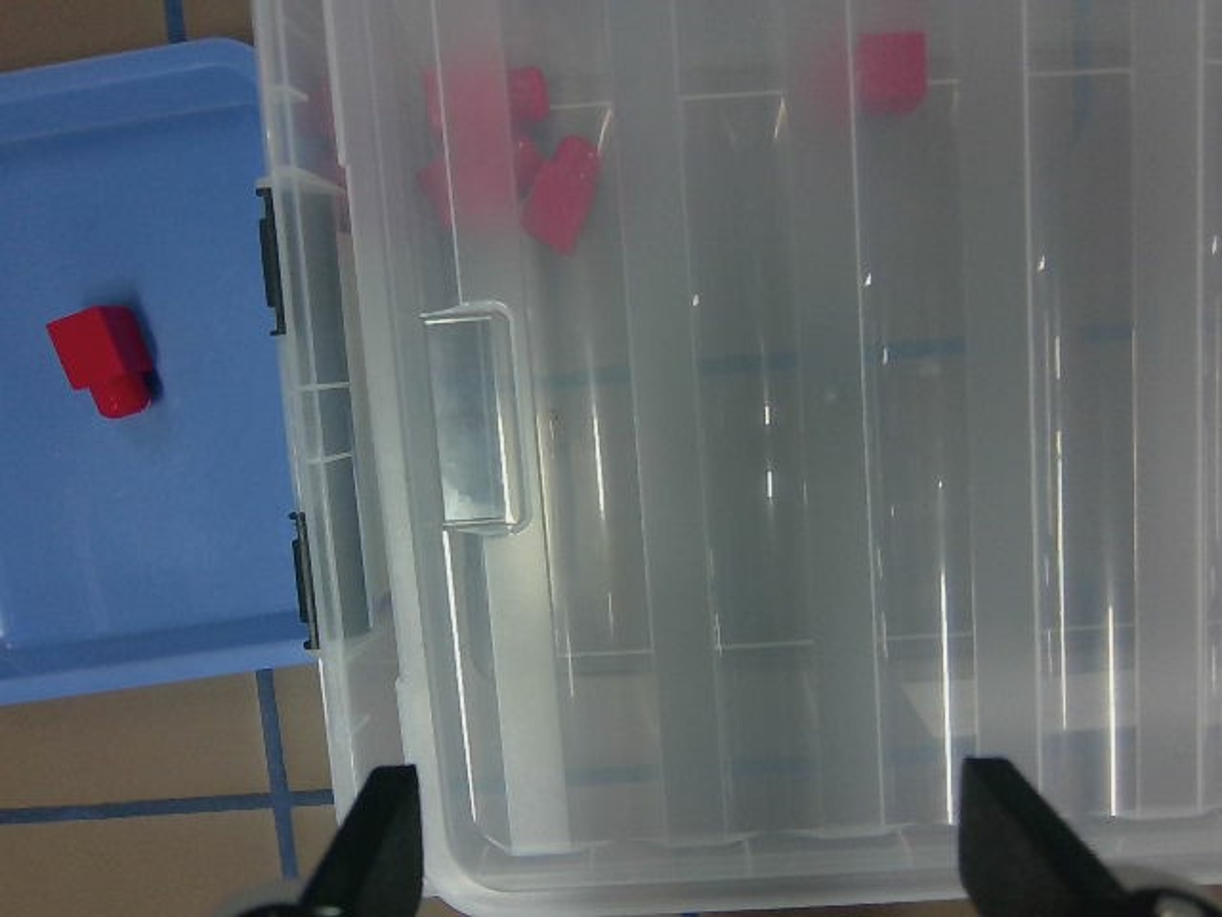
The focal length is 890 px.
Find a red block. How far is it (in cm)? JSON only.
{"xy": [98, 356], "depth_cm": 46.6}
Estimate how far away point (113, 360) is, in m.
0.467
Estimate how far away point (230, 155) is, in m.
0.480
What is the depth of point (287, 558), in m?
0.508
